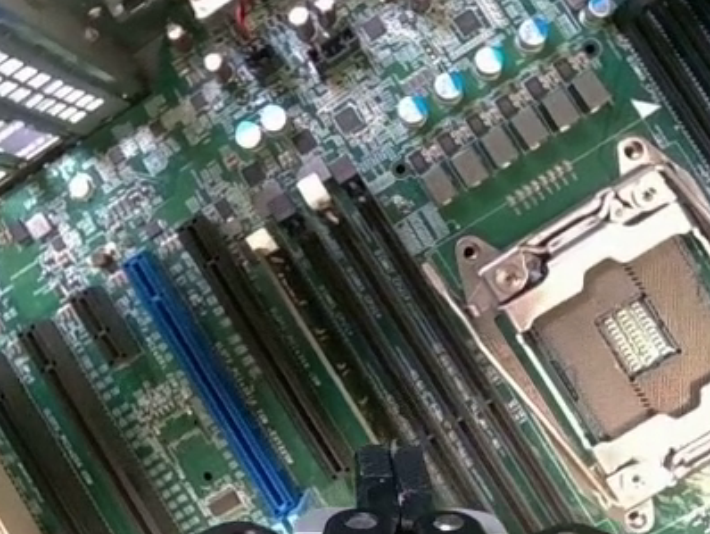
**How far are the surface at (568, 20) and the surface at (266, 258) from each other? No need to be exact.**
~11 cm

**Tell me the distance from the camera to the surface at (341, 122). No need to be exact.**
Roughly 21 cm from the viewpoint.

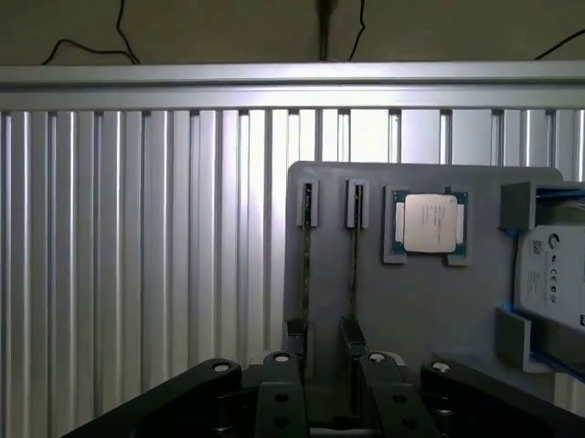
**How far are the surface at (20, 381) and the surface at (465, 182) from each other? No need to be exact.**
~40 cm

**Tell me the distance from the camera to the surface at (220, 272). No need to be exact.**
Roughly 29 cm from the viewpoint.

